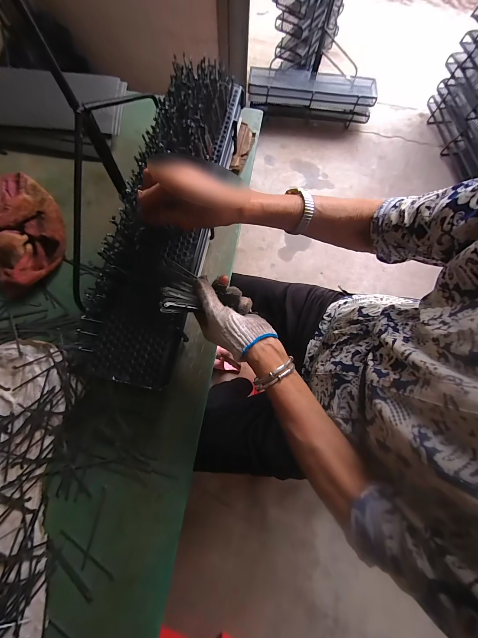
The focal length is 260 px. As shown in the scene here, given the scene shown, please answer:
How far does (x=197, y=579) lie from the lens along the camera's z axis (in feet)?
2.568

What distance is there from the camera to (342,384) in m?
0.384

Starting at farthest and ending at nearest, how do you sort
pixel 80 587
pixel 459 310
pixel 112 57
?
pixel 112 57 > pixel 80 587 > pixel 459 310

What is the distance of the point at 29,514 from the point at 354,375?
541mm

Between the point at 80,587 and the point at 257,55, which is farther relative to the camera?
the point at 257,55

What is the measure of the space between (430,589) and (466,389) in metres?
0.156

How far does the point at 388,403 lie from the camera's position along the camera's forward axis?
10.76 inches

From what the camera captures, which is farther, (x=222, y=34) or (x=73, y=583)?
(x=222, y=34)

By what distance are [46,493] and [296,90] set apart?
5.753ft

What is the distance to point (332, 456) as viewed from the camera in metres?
0.297

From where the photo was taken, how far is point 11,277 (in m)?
0.477

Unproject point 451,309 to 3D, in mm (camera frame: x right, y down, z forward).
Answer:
(213, -9, 258)

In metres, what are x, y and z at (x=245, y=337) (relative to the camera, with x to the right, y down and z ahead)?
(0.008, 0.022, 0.314)

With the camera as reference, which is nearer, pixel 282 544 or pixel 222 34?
pixel 282 544

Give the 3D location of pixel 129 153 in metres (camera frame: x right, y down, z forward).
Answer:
(-0.264, -0.401, 0.621)

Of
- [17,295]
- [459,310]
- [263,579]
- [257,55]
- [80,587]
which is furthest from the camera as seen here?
[257,55]

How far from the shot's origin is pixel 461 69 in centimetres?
123.2

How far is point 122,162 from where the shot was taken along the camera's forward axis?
0.623m

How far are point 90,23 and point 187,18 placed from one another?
0.466 metres

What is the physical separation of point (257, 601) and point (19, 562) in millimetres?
844

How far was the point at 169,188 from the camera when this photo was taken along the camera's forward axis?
0.998 feet

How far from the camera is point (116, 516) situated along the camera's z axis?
1.313 feet

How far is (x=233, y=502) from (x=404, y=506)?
827mm
